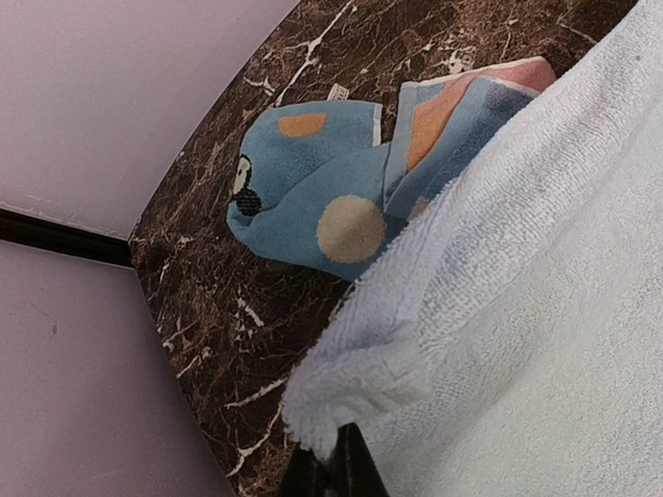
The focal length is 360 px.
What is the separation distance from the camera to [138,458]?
0.277 meters

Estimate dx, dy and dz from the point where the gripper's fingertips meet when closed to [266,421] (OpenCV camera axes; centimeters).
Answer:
(-4.9, 8.8, 17.5)

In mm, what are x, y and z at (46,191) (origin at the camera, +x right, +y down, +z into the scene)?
(-365, -77, 367)

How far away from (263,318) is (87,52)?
0.348m

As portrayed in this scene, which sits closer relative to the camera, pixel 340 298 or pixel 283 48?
pixel 340 298

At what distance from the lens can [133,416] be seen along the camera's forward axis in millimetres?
312

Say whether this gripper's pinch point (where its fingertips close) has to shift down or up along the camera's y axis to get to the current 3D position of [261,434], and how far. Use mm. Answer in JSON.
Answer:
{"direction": "down", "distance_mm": 100}

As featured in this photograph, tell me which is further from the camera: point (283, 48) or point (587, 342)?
point (283, 48)

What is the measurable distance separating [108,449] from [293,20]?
0.504 meters

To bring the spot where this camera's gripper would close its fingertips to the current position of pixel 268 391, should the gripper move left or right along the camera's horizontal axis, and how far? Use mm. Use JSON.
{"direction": "left", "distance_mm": 46}

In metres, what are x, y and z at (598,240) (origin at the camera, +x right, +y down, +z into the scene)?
(0.145, -0.005, 0.148)

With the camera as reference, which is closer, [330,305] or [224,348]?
[330,305]

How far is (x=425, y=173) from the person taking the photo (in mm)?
197

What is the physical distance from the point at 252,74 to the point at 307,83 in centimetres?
9.7

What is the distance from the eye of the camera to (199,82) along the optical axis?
0.400 metres

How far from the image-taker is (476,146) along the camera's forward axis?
7.43 inches

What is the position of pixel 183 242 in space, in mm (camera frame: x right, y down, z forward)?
(-155, -8, 376)

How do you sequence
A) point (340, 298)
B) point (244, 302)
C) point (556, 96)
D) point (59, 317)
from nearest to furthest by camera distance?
1. point (556, 96)
2. point (340, 298)
3. point (244, 302)
4. point (59, 317)

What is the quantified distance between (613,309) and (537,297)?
0.053 meters

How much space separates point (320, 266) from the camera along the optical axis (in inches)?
9.02

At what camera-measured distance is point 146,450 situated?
0.289m

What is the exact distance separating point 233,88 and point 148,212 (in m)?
0.199

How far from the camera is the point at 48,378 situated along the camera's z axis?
0.880 feet

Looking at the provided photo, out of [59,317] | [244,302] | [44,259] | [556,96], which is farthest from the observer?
[44,259]

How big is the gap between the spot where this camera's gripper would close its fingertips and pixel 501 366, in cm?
10.4

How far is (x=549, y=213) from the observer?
13.9 centimetres

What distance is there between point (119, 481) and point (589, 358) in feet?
1.240
